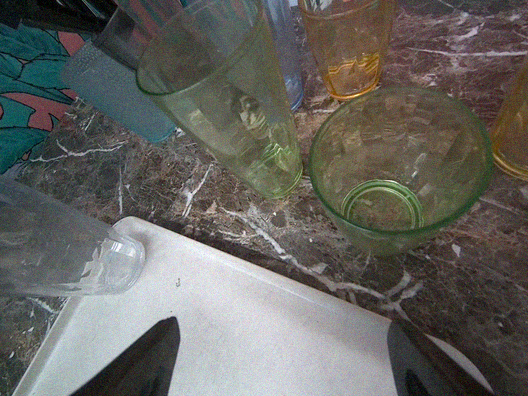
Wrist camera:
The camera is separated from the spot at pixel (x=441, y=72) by 21.6 cm.
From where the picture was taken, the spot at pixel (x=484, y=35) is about 21.4 cm away.
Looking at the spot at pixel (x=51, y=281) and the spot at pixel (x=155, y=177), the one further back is the spot at pixel (x=155, y=177).
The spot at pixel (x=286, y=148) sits 18.0 cm from the camera.
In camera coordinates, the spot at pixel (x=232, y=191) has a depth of 26.0 cm.
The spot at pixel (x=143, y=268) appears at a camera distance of 26.1 cm.
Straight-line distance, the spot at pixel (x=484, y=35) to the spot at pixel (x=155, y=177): 41.2 cm.
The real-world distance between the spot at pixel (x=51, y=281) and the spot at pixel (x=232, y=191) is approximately 16.8 cm.
